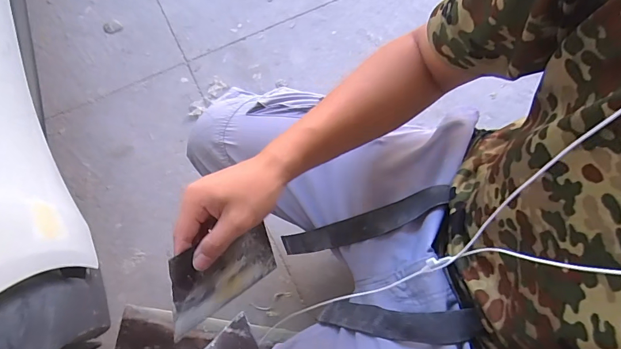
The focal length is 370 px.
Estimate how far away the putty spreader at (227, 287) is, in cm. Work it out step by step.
Edges: (262, 223), (176, 341)
Actual span ≈ 15.0 cm
Span in the image = √((262 - 176)² + (341 - 223)²) = 146 px
Distance from the camera = focal length · actual span / span in the image = 370 · 15.0 / 146 = 38.0 cm
